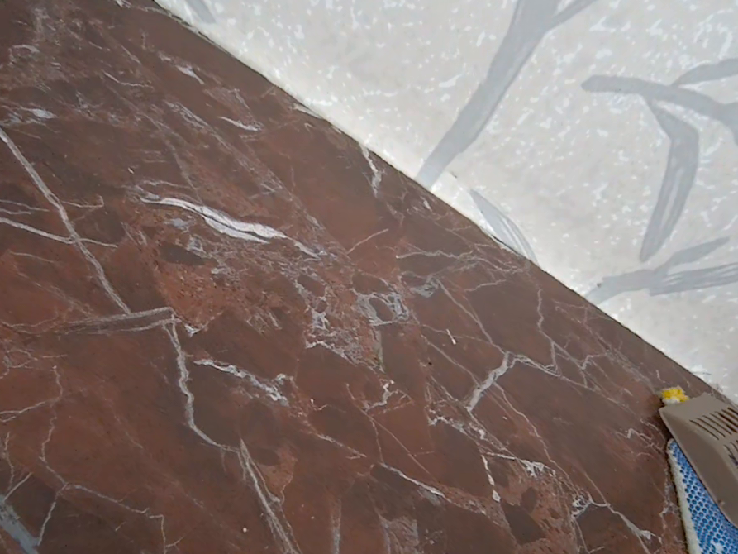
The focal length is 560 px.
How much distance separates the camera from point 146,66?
0.421 m

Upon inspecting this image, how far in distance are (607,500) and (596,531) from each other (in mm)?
32

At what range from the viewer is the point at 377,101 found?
546 mm

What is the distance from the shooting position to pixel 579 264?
1.952 feet

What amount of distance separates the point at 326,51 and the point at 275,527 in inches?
16.08

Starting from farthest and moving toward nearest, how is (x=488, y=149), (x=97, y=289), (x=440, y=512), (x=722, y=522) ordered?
(x=488, y=149) → (x=722, y=522) → (x=440, y=512) → (x=97, y=289)

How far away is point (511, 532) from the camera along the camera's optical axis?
33.3 centimetres

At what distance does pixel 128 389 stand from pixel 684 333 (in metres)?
0.558

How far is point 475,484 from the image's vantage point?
34.1 centimetres

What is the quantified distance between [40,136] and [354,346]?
0.227 meters

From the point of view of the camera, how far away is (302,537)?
0.255m

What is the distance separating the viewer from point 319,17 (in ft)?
1.692

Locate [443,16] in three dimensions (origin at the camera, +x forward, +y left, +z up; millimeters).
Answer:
(502, -55, 197)

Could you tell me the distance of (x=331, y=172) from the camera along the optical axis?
467 mm

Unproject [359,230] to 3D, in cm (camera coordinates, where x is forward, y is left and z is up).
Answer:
(44.0, 1.0, 3.2)

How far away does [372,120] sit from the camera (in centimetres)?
55.2

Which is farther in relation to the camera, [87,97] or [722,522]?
[722,522]

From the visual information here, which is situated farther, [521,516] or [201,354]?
[521,516]

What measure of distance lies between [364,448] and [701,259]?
16.20 inches

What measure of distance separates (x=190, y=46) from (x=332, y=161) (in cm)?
15.0

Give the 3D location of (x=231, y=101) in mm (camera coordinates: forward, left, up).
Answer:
(454, 113, 131)

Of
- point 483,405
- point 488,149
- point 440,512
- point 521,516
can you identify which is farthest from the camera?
point 488,149
